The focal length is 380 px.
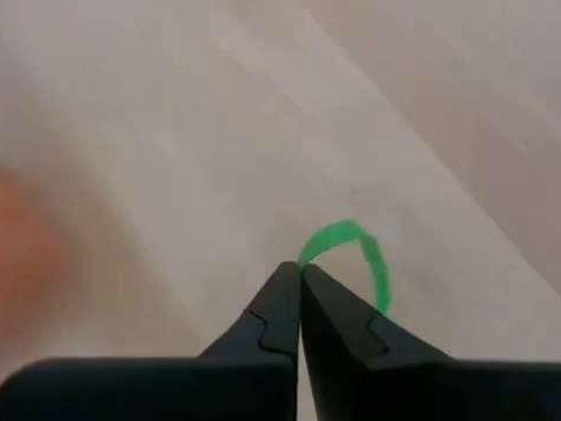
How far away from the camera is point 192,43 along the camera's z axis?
0.190m

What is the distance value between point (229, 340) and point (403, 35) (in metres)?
0.173

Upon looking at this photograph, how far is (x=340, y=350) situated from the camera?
0.068 m

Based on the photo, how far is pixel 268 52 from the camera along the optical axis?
0.186m

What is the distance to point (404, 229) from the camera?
0.562 ft

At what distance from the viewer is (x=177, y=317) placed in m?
0.173

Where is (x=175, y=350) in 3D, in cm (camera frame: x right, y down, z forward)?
(-4.8, 6.4, 17.2)

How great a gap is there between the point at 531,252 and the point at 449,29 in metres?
0.108

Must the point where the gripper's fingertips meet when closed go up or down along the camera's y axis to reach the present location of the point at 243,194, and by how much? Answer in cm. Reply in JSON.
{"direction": "up", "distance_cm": 2.6}

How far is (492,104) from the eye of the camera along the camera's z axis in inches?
6.91

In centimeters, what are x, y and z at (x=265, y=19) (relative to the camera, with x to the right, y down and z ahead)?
(-0.8, -9.5, 18.8)

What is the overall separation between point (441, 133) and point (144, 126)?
0.142 metres

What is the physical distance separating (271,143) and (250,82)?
33mm

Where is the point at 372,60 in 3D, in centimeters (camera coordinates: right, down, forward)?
(4.4, -7.2, 18.2)

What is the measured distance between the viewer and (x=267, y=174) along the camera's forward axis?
17.9cm

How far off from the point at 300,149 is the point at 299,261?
0.052m

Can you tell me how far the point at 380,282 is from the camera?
16.9cm

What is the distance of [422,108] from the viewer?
178 mm

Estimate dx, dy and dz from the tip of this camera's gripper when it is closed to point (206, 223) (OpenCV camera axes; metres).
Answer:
(-0.042, -0.013, 0.068)

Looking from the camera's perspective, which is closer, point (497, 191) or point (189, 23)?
point (497, 191)

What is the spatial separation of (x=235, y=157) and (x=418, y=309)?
0.108 metres

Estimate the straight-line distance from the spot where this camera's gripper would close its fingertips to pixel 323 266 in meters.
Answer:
0.064

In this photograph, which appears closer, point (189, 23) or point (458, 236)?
point (458, 236)

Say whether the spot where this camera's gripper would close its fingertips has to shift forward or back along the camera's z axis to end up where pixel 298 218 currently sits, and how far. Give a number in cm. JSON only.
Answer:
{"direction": "forward", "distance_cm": 6.6}
